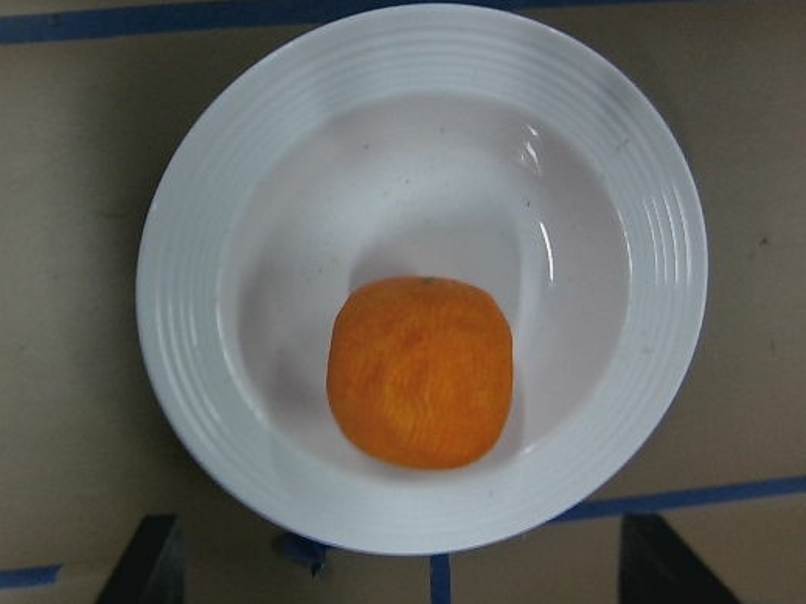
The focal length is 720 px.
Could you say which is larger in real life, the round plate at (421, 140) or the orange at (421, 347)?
The round plate.
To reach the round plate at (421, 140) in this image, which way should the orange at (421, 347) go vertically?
Up.
